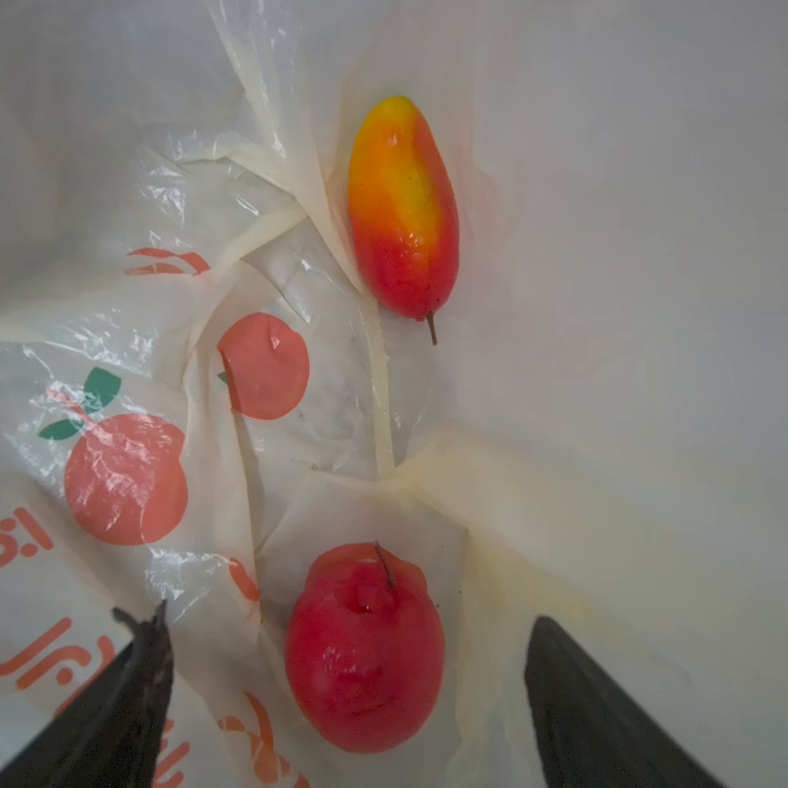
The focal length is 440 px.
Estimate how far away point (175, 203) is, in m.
0.178
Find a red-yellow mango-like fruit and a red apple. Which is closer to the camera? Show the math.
Red-yellow mango-like fruit: pixel (403, 204), depth ≈ 18.6 cm
Red apple: pixel (362, 655), depth ≈ 16.4 cm
Compare the depths: 16.4 < 18.6
Closer to the camera: red apple
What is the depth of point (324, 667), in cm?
16.3
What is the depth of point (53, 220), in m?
0.159
